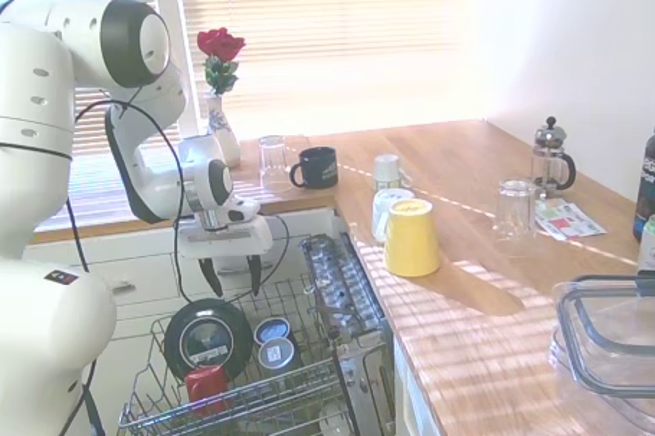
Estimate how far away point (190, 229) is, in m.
1.152
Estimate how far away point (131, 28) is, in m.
0.618
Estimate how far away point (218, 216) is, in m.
1.102
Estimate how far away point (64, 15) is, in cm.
62.2
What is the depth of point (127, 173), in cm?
93.2
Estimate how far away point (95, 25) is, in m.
0.617
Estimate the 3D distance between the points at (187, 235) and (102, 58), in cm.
58.2
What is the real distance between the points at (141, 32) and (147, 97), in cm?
17.5
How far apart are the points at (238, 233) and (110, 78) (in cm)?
52.7
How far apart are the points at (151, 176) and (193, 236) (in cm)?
20.4
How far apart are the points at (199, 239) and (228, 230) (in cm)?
7.2
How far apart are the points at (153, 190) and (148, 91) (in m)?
0.247
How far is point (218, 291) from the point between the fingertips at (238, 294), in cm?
4.4
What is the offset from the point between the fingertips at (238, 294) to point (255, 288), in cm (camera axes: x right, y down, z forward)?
4.2, -1.6, -2.8
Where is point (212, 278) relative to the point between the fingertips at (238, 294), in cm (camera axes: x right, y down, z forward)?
-5.2, -3.6, -1.4
